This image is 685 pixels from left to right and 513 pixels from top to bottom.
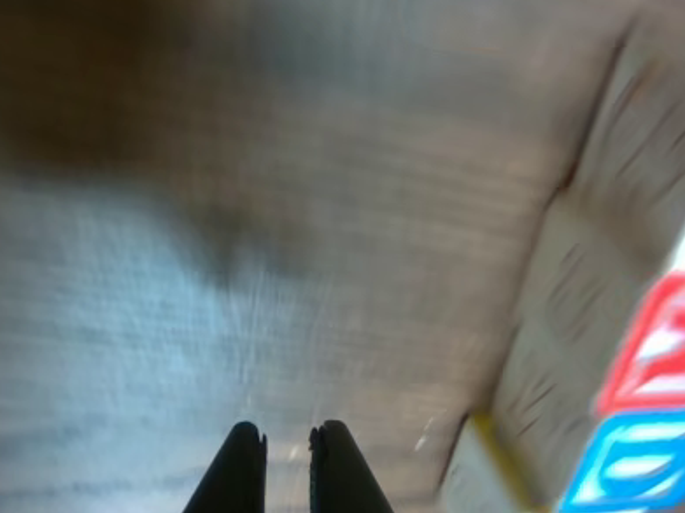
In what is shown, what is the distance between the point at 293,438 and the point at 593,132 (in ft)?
0.302

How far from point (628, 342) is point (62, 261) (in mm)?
98

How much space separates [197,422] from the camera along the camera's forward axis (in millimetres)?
126

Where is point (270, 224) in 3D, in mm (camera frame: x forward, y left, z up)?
(105, 14, 6)

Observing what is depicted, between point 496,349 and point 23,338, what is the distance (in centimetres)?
10.2

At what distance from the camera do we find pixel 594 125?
0.363 ft

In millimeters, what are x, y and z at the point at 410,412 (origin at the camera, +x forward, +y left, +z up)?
(140, -16, -38)

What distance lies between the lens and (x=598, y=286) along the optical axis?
10.4cm

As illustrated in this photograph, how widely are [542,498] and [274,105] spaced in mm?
96

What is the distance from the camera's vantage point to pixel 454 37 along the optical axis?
0.314 feet

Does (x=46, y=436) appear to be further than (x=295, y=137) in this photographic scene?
Yes

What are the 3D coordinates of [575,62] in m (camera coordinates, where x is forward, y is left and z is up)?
(0.103, -0.040, 0.034)

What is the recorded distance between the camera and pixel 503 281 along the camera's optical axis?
125 millimetres

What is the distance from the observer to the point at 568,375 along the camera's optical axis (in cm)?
11.3

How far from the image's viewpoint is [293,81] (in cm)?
9.3

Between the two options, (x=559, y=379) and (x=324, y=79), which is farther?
(x=559, y=379)

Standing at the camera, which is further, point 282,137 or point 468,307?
point 468,307

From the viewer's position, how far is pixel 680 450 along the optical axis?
0.117 metres

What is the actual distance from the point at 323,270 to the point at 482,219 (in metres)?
0.033

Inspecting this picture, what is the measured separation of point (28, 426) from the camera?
0.116 meters
